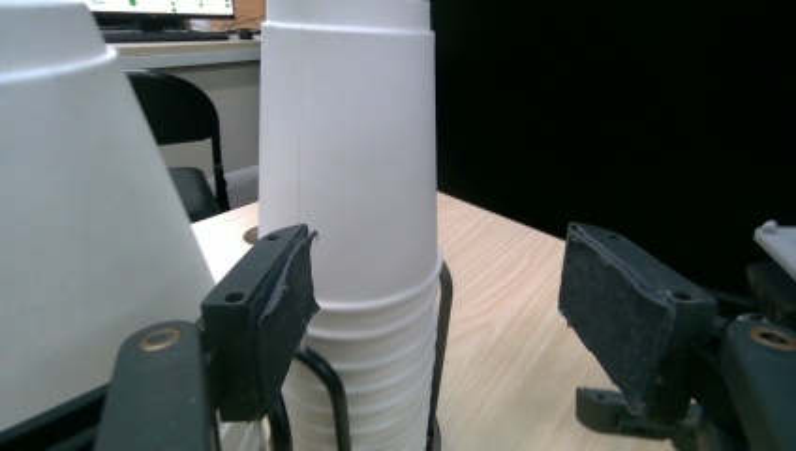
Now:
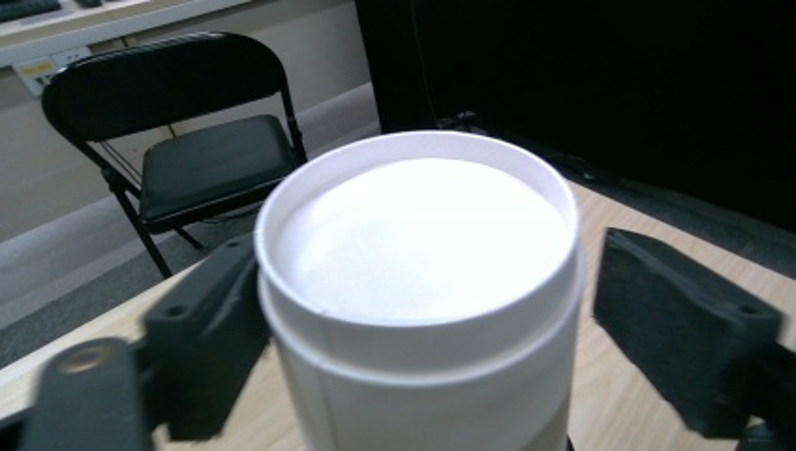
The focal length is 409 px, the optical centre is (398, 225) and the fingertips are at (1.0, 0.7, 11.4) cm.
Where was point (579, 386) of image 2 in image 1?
[468, 329]
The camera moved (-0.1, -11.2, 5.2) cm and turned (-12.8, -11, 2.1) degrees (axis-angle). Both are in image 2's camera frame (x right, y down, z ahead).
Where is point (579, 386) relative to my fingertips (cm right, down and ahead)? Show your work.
Same point in image 1: (468, 329)
Lens distortion: small
With the camera's turn undone = (468, 329) rotated by (12.8, 11, -2.1) degrees = (552, 234)
Parallax in y = 234 - 386 = -152 px
Pixels from centre = 234 - 225 = 9 px
Depth = (focal length * move down - pixels from centre * move ahead) / parallax = (409 * (-11.2) - 9 * 5.2) / (-152) = (-4580.8 - 46.8) / (-152) = -4627.6 / (-152) = 30.4 cm
Right of the camera = (x - centre x) * depth / focal length = (579 - 398) * 30.4 / 409 = 13.5 cm
Down from the camera = (y - centre y) * depth / focal length = (386 - 225) * 30.4 / 409 = 12.0 cm
From the fingertips = (right, down, depth) - fingertips = (13.5, 12.0, 30.4) - (1.0, 0.7, 11.4) = (12.5, 11.3, 19.0) cm
Is that point where the fingertips would close? no
